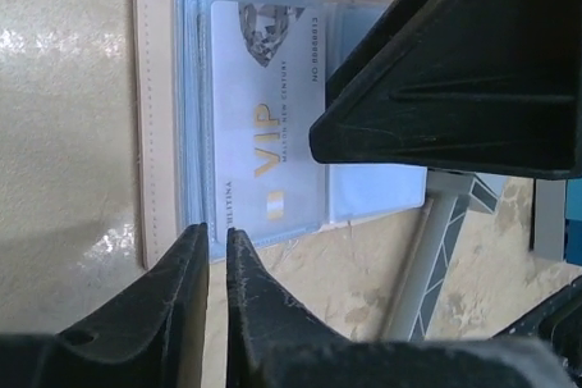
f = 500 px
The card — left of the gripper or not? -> nope
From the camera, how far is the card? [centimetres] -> Looks like 18.7 cm.
